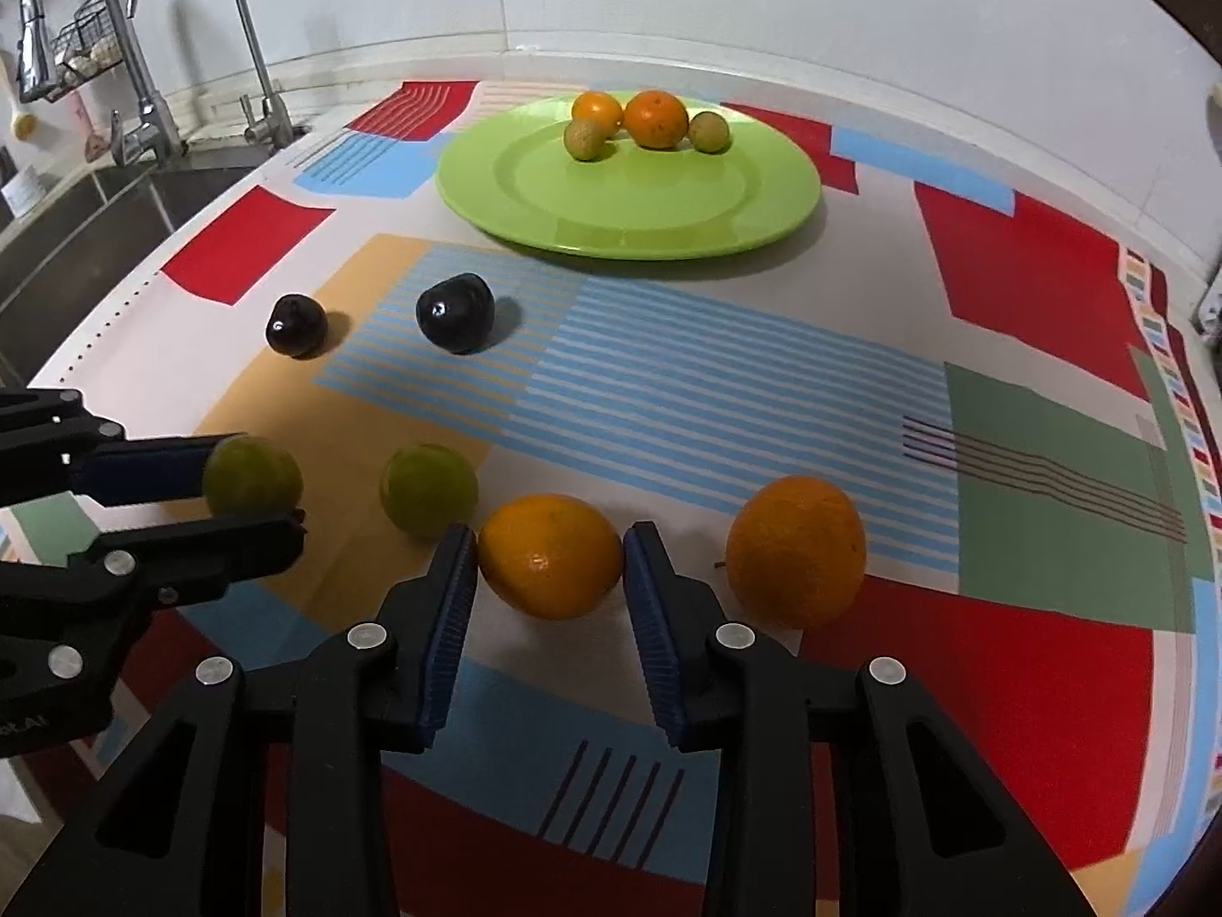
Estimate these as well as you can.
(1) How wide is the small orange located at <548, 549> from the gripper's point of view? (Unit: cm) Return JSON.
Solution: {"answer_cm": 3.2}
(2) Please compare the small orange located at <548, 549> and the large round orange located at <657, 119> and say which is nearer to the camera. Return JSON.
Solution: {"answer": "small orange"}
(3) Distance of the green plate from the lens? (Unit: cm) Return JSON.
Solution: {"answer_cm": 26.2}
